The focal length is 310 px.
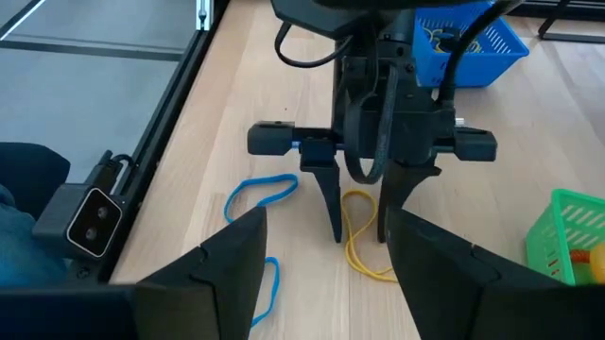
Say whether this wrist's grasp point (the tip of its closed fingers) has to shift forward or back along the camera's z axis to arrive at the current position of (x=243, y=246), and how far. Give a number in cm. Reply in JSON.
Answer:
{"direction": "back", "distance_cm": 3.6}

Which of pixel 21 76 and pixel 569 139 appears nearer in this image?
pixel 569 139

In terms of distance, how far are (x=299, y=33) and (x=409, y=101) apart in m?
0.306

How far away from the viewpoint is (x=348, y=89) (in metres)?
0.208

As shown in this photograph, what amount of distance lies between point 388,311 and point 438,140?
0.135 metres

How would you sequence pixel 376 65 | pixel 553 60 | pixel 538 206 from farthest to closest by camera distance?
1. pixel 553 60
2. pixel 538 206
3. pixel 376 65

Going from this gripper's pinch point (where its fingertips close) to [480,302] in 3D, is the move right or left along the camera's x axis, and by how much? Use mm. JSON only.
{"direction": "right", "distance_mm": 25}

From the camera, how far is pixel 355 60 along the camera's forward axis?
0.202m

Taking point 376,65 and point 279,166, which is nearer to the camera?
point 376,65

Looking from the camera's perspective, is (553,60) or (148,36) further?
(148,36)

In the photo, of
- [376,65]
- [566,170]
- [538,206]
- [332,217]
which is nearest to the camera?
[376,65]

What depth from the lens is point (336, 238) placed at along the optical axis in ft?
0.868

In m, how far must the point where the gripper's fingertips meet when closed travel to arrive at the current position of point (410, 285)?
0.034

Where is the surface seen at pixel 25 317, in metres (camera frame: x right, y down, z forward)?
(-0.031, 0.017, 0.035)

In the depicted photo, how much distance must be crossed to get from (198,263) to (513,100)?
0.433 m

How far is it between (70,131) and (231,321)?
1.686 m

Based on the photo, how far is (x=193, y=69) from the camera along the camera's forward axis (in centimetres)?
39.5

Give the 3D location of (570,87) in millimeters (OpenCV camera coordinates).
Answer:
(347, -104, 393)

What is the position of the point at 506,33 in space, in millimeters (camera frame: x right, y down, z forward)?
(245, -160, 364)

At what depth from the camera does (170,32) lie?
1.851m

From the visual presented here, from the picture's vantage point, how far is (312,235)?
0.269 m

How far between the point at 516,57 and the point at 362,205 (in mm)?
243

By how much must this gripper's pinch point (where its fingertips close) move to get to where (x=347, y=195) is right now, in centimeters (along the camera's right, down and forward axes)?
(3.3, 0.8, 18.4)

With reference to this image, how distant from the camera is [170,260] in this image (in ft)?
0.831

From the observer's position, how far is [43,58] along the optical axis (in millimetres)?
1688

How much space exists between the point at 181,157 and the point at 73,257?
126 mm

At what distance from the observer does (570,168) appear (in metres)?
0.319
